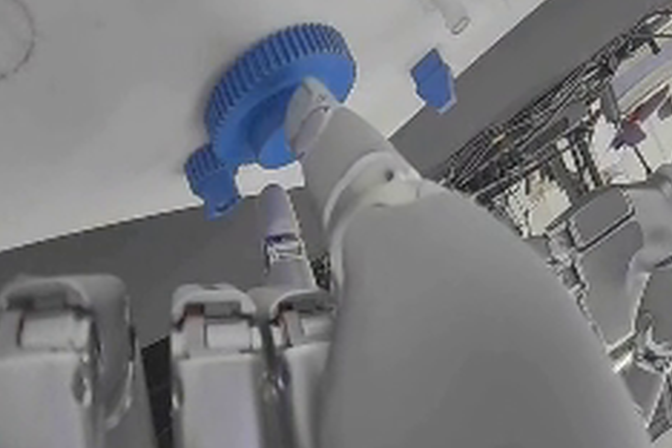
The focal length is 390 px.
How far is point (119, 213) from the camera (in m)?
0.143
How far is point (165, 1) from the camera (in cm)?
8.0
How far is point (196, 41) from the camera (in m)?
0.098
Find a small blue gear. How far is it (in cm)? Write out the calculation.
Pixel: (248, 107)
Endpoints: (220, 162), (330, 30)
Size in pixels = √((330 − 220)² + (162 − 30)²) = 172 px
Real size ≈ 5.6 cm
Distance = focal length × real size ÷ size in pixels = 390 × 5.6 ÷ 172 = 12.7 cm
